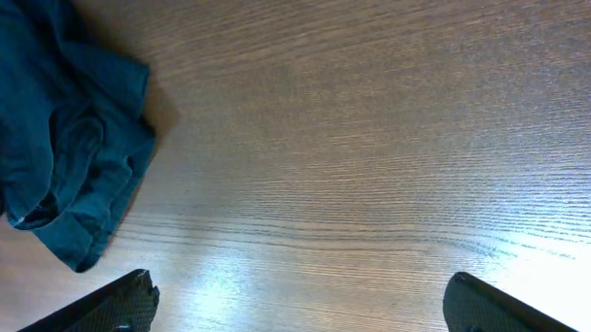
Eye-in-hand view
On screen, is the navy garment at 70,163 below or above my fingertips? above
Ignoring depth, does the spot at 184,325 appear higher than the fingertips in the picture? no
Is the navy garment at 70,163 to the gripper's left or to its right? left
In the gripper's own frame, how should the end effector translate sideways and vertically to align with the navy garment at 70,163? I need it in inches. left by 9.8, down by 2.4
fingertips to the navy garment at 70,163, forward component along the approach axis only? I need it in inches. 9.4
